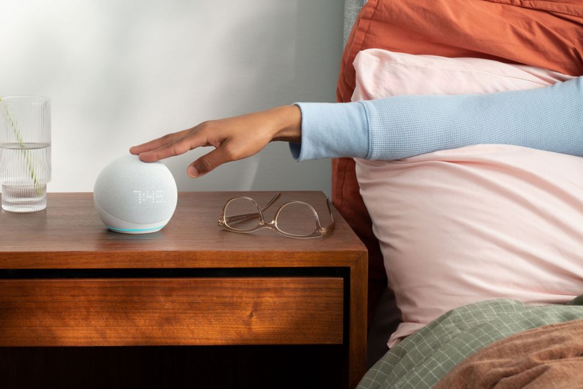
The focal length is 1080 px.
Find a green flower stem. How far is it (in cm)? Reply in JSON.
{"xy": [14, 127], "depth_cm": 129.5}
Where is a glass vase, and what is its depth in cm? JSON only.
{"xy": [23, 152], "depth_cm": 129.6}
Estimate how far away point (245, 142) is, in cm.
120.9
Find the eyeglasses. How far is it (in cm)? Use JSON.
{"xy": [281, 222], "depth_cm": 128.3}
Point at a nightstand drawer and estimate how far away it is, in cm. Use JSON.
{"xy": [139, 310], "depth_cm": 117.6}
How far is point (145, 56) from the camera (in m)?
1.531
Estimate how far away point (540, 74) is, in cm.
134.7
